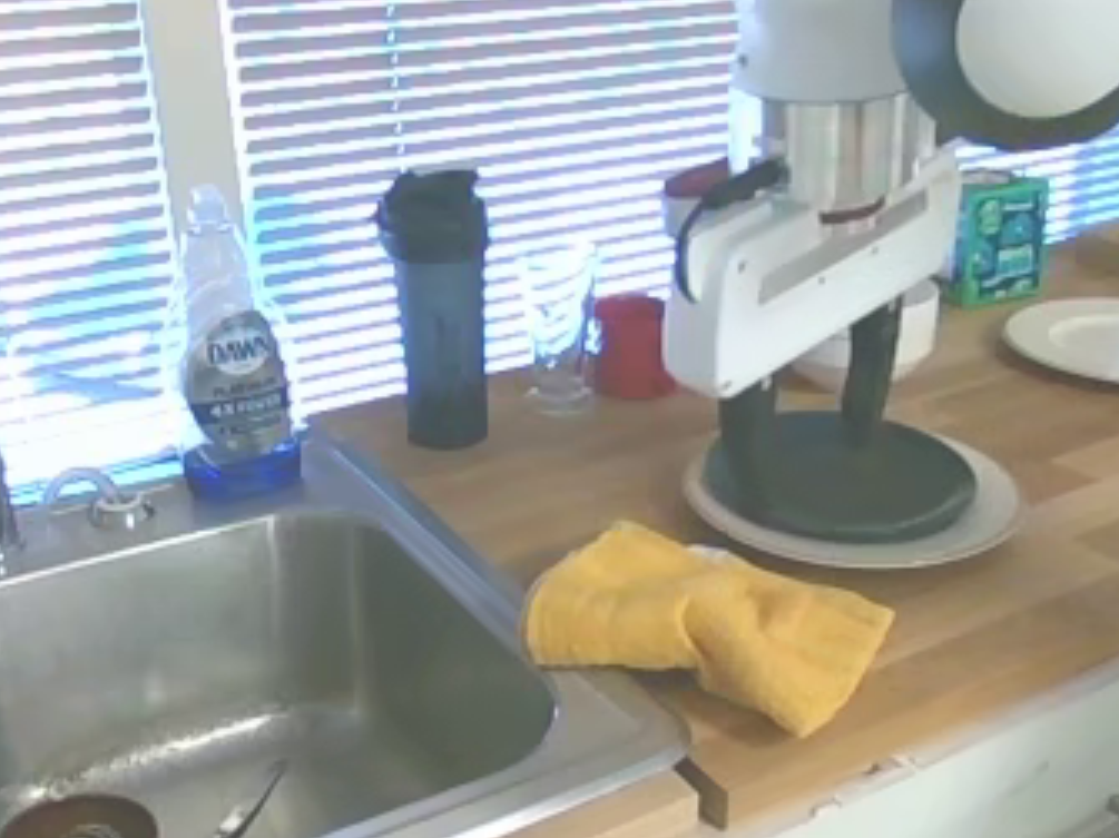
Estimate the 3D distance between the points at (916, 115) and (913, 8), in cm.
12.2
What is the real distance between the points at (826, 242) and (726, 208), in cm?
6.9
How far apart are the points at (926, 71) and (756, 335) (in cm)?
15.9
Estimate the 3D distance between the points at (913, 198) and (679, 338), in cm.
16.1
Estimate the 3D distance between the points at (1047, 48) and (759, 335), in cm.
19.4
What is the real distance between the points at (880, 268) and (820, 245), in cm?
5.6
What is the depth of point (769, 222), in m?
0.600
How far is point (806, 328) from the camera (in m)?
0.646
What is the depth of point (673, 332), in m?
0.619
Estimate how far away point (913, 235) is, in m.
0.684
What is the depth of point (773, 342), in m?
0.631
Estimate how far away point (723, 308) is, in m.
0.596
